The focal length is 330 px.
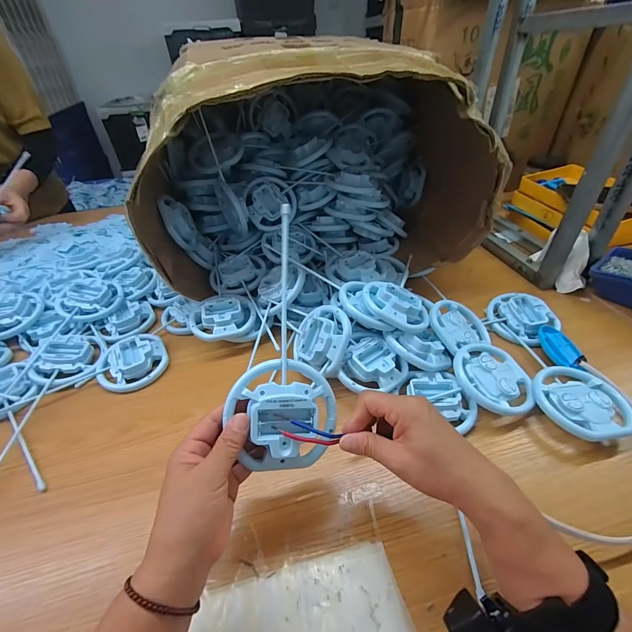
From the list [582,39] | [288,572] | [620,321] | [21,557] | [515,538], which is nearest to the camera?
[515,538]

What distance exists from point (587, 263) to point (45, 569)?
2.772 feet

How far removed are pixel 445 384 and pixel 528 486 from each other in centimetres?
13.5

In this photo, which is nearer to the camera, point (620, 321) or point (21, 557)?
point (21, 557)

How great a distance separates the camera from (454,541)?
0.321 metres

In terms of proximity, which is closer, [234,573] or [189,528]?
[189,528]

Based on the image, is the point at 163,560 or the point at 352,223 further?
the point at 352,223

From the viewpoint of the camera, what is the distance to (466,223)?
1.978 ft

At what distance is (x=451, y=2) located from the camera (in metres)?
0.673

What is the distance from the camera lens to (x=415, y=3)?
2.377 feet

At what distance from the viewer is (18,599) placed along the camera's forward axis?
0.315 m

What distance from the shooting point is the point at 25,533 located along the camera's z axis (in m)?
0.360

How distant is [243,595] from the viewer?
30.1cm

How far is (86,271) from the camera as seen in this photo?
0.674 meters

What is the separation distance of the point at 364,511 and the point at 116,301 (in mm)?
552

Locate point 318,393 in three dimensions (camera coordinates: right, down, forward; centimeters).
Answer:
(0.2, 7.4, 31.5)

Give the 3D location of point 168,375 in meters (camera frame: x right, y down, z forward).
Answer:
(-0.228, 0.092, 0.514)

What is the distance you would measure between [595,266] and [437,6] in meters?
0.610

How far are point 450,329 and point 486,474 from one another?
276mm

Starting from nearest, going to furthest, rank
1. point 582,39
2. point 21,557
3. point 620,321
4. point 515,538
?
point 515,538, point 21,557, point 620,321, point 582,39

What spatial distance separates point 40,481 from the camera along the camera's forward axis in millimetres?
399

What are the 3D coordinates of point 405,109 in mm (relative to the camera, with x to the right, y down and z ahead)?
(196, -453, 731)

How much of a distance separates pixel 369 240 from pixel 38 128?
3.294ft
